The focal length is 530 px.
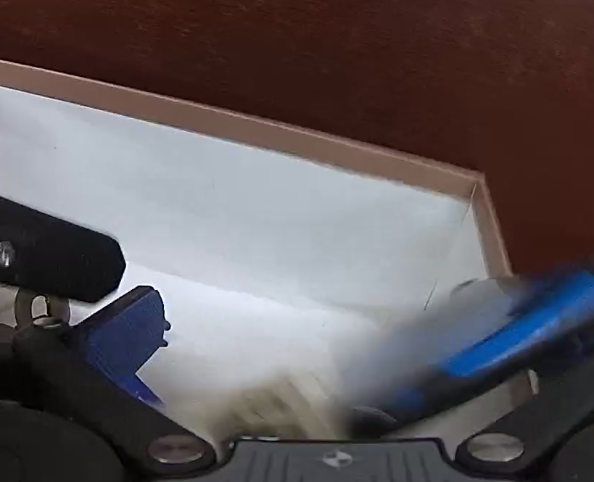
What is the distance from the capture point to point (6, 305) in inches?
10.10

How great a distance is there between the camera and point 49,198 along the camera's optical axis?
1.018ft

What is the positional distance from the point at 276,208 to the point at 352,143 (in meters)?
0.06

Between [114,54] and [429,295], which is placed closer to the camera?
[114,54]

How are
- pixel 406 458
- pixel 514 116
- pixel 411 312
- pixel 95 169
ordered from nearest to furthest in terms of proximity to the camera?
pixel 406 458 → pixel 514 116 → pixel 95 169 → pixel 411 312

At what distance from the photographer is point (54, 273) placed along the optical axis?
0.390ft

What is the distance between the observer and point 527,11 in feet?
0.74

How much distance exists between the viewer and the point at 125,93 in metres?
0.26

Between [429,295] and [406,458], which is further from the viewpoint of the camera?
[429,295]

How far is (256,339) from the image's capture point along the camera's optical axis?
31.2cm

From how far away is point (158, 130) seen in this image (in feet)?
0.90

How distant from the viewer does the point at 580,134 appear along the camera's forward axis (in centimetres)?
25.2

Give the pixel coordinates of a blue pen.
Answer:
(511, 330)

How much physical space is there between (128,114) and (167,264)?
0.328ft

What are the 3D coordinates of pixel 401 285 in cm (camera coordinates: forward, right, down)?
(31.3, 6.1, 2.7)

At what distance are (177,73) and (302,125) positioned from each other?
72 millimetres

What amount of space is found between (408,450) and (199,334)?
25.9cm

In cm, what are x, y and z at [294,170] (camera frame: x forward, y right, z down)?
(27.8, -0.1, -3.6)
